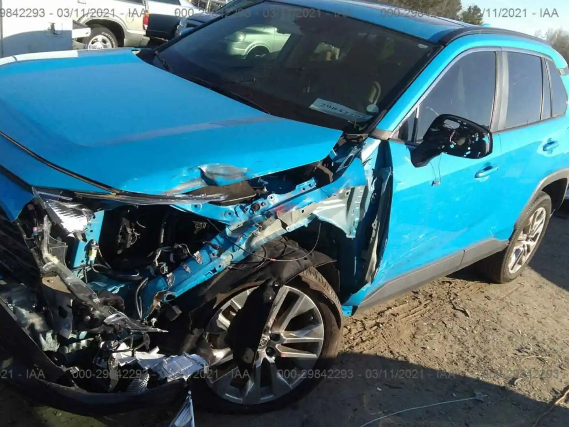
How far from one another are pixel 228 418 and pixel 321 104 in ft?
5.90

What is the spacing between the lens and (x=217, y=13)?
6672 mm

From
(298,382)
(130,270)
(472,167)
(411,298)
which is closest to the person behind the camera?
(130,270)

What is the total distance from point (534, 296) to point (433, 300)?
1.17m

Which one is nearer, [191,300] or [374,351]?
[191,300]

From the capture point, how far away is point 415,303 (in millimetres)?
4862

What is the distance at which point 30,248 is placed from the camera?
7.42ft

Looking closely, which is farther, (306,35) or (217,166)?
(306,35)

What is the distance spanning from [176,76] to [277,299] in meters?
1.55

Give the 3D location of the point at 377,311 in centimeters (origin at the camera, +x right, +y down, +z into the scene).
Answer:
(71, 75, 454)

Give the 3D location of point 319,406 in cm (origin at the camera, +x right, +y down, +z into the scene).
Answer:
(20, 110, 336)

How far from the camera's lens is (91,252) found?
240 centimetres

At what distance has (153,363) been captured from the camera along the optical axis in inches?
96.3

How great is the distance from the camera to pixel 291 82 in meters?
3.57

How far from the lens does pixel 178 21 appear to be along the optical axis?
5.93 meters

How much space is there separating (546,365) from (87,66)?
3.75 m

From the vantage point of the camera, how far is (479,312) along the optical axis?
16.2ft

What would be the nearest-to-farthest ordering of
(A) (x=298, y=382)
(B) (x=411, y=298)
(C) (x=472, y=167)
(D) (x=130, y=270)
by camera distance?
(D) (x=130, y=270)
(A) (x=298, y=382)
(C) (x=472, y=167)
(B) (x=411, y=298)

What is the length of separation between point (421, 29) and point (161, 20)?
2.58m

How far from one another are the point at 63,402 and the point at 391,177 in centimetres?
191

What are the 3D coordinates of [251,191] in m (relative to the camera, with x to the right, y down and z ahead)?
(-0.15, -0.10, 2.62)

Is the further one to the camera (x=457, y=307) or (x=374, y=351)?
(x=457, y=307)

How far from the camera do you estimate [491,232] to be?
4496 mm
